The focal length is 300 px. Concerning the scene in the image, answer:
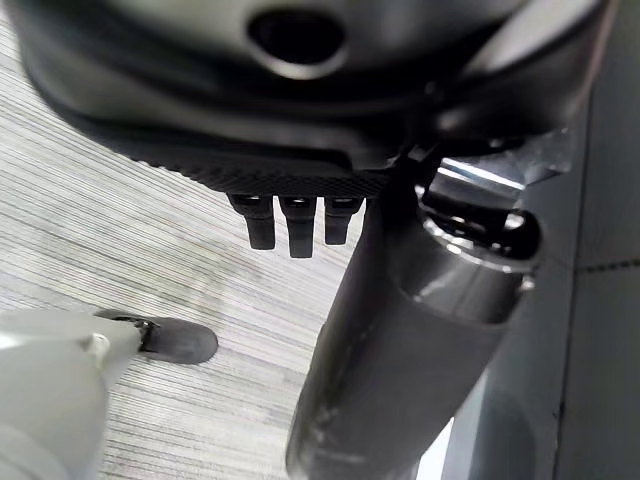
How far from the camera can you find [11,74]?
0.45 metres

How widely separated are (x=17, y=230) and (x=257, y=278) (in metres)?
0.35

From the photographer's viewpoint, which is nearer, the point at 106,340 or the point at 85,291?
the point at 106,340

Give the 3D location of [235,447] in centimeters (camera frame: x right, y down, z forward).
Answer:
(-17.2, 33.8, 52.4)

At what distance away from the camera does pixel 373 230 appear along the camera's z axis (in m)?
0.07

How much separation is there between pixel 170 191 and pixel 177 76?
55.2cm

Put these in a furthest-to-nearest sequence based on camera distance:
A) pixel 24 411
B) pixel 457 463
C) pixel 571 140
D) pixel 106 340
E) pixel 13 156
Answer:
1. pixel 457 463
2. pixel 13 156
3. pixel 106 340
4. pixel 24 411
5. pixel 571 140

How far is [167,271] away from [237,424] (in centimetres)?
29.0

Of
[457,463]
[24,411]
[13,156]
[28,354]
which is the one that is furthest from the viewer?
[457,463]

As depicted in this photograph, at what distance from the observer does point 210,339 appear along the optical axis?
1.562ft

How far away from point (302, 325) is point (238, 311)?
0.13 m

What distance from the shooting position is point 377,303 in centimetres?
6.3

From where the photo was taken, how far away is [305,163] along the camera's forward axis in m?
0.06

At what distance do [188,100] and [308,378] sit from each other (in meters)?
0.07

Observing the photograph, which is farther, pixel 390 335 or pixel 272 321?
pixel 272 321

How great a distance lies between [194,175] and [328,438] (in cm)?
7.5

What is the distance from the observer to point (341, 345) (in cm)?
7.1

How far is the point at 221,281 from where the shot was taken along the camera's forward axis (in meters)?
0.54

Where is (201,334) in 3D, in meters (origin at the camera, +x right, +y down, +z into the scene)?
(-0.205, 0.128, 0.467)

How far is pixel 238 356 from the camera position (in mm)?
542

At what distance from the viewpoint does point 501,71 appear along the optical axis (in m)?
0.04

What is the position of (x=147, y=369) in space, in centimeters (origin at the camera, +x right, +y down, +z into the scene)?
(-29.9, 18.8, 48.5)

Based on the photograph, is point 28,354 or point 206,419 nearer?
point 28,354
